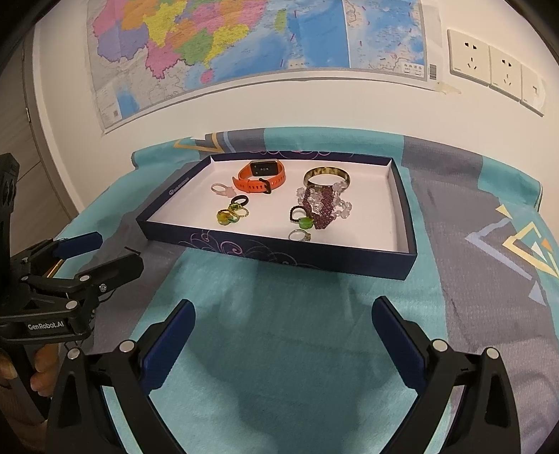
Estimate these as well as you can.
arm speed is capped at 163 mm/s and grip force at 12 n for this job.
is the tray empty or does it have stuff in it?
it has stuff in it, including a few bracelets and rings, with plenty of bare space left.
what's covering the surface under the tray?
a teal and grey patterned cloth is spread under it.
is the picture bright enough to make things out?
yes, the scene is brightly lit and things are easy to make out.
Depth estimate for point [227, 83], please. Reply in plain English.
The camera is separated from point [227, 83] by 14.0 inches.
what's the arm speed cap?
163 mm/s
